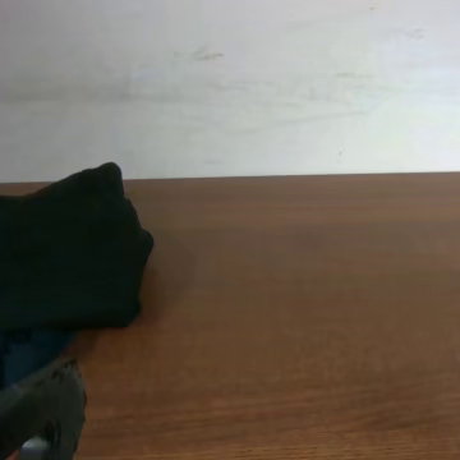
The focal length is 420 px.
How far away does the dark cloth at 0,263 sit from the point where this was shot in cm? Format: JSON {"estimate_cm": 34.1}
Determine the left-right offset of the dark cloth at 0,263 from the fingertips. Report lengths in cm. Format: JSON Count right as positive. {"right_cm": -23.8}
